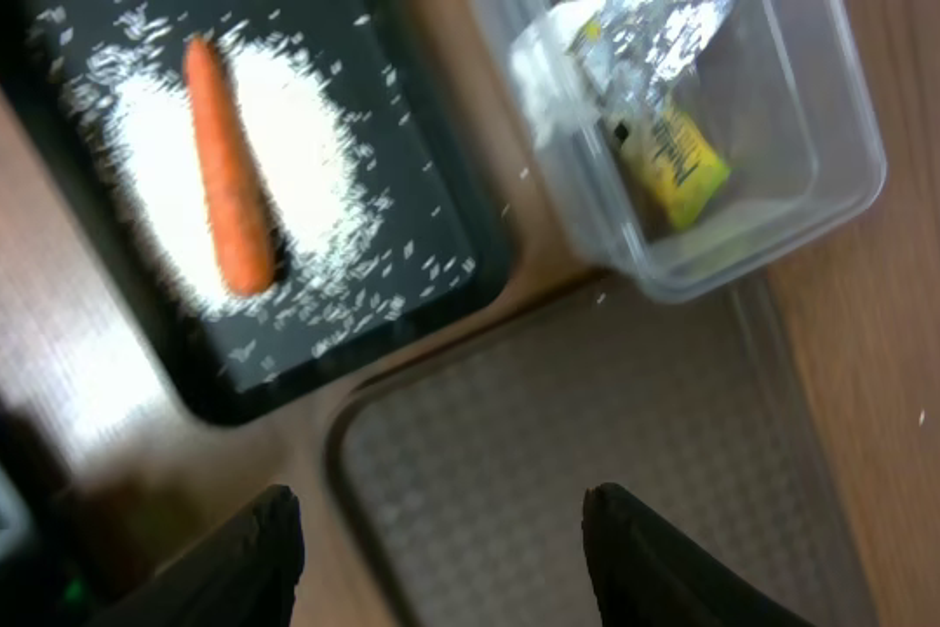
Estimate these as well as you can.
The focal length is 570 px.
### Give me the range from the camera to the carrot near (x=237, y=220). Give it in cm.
29.2cm

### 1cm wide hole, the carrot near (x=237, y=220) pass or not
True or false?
false

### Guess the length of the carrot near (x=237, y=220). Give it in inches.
5.2in

